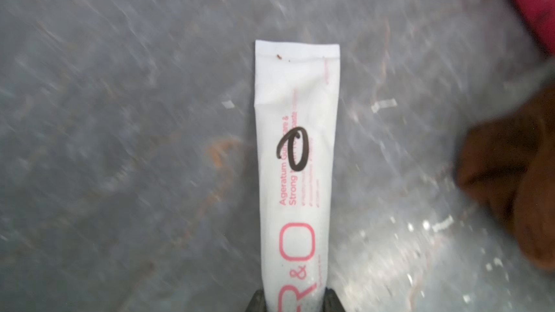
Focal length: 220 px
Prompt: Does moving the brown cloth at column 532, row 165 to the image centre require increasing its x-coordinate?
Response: no

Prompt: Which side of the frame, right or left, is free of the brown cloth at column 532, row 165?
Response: left

